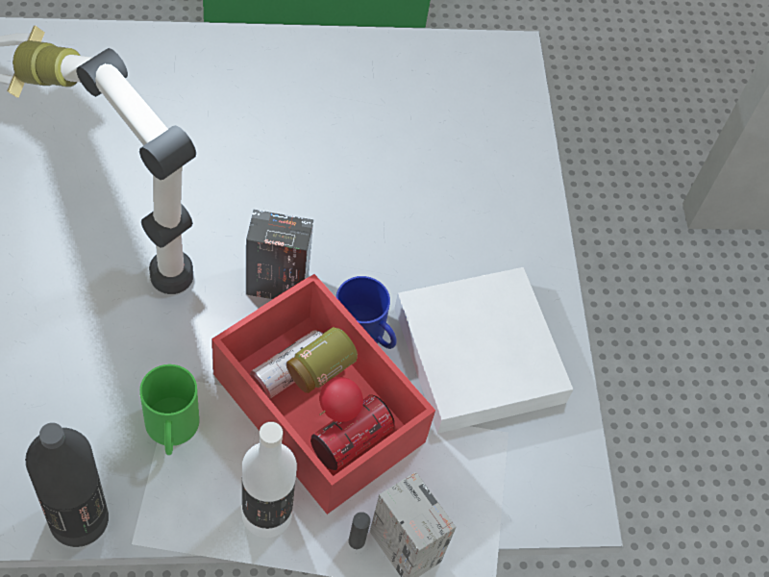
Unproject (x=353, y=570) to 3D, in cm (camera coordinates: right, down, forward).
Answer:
(-4.7, 42.3, 183.3)

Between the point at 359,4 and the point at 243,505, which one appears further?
the point at 359,4

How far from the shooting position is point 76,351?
6.477 ft

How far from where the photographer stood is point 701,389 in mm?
3070

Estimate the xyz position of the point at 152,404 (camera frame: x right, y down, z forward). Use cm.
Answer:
(-36.6, 18.3, 192.8)

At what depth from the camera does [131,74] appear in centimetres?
227.8

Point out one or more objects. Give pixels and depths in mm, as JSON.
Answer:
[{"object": "jar", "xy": [322, 360], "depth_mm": 1850}, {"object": "bottle", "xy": [67, 485], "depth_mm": 1614}]

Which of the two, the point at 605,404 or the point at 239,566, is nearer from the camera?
the point at 239,566

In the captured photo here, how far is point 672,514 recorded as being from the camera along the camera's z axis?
2889mm

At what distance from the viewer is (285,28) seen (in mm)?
2375

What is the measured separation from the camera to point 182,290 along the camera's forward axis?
2043 mm

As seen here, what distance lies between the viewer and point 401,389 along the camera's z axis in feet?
6.207

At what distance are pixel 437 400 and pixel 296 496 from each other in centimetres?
26.8

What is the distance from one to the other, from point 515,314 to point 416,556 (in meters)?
0.487

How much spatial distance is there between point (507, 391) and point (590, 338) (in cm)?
120.6

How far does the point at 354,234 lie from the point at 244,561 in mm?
615

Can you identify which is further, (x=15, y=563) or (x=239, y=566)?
(x=239, y=566)

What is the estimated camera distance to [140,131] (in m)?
1.777
